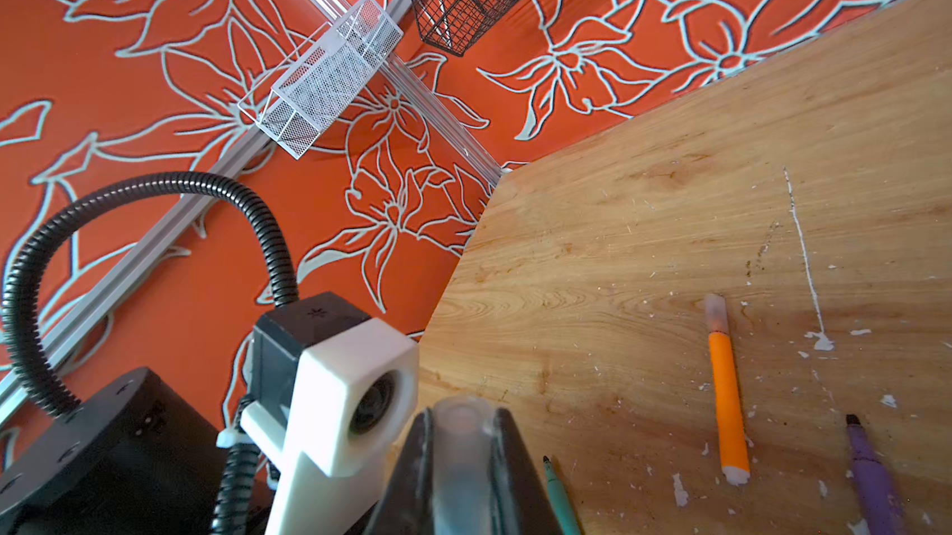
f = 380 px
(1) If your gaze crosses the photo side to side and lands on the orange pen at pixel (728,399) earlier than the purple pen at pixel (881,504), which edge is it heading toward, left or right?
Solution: right
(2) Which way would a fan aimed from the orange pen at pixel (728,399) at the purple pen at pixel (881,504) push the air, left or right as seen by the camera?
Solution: right
